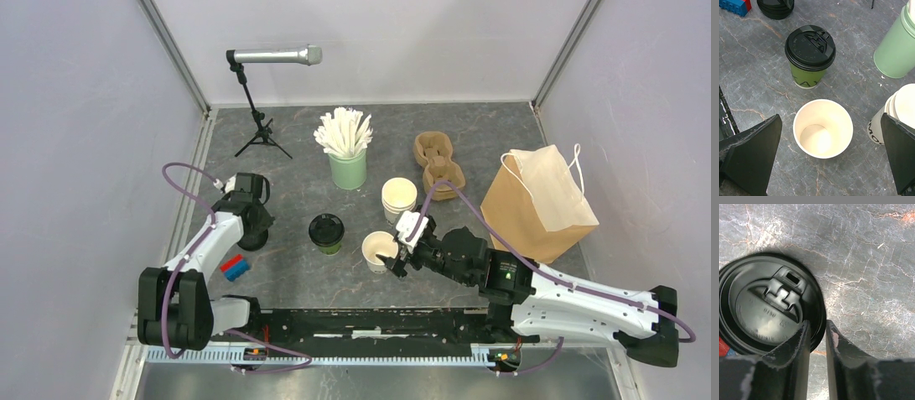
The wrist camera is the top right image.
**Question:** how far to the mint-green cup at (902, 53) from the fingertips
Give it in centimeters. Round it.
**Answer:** 30 cm

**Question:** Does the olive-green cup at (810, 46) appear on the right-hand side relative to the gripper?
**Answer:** no

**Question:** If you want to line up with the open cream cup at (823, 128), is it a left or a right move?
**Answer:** left

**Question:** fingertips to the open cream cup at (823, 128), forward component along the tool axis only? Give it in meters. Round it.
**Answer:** 0.10 m

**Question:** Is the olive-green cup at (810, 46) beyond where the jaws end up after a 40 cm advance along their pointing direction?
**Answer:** no

